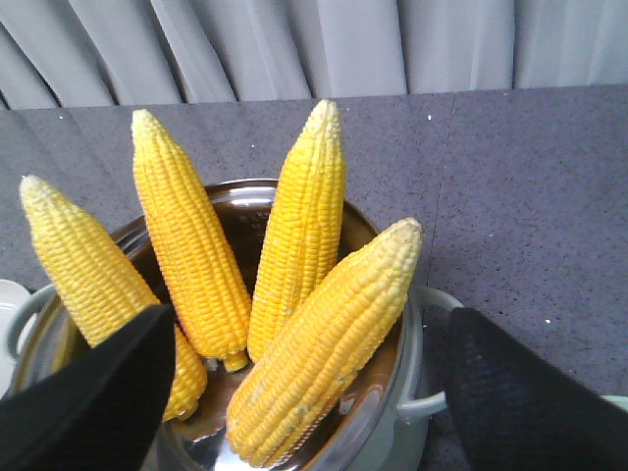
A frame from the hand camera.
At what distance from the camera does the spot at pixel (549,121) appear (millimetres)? I'd say 562 millimetres.
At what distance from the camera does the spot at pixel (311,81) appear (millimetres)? I'd say 672 millimetres.
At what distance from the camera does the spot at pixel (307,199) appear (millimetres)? I'd say 303 millimetres.
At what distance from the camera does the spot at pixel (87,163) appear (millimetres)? I'd say 738 millimetres.
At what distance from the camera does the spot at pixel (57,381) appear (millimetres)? I'd say 81 millimetres.
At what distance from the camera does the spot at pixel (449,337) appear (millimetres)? I'd say 117 millimetres.
